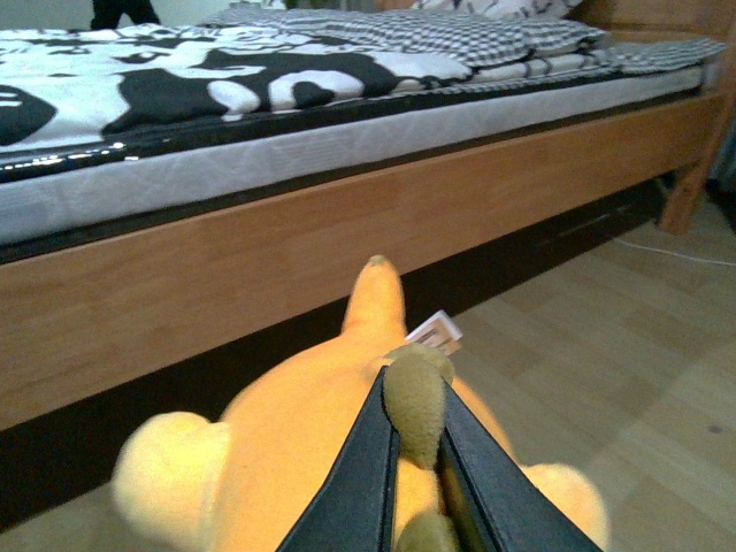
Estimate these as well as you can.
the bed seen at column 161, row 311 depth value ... 491 millimeters.
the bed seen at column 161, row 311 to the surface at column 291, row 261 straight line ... 160 millimeters.
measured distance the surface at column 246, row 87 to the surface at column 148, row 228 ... 192 millimeters.
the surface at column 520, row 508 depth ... 63 millimeters.
